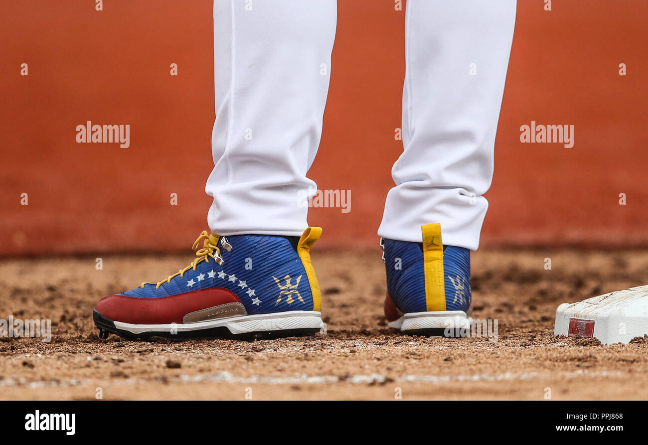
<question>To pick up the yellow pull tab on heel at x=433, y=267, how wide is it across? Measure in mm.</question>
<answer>It's about 26 mm across.</answer>
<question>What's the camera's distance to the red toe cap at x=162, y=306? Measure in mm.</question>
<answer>Somewhere near 1396 mm.</answer>
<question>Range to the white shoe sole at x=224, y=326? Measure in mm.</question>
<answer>Close to 1399 mm.</answer>
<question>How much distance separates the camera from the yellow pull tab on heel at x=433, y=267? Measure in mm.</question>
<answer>I'd say 1435 mm.</answer>
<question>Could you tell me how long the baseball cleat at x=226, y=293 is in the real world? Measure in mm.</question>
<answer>300 mm or so.</answer>
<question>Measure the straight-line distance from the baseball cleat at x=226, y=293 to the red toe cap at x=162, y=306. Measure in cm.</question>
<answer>Best guess: 8.8 cm.</answer>
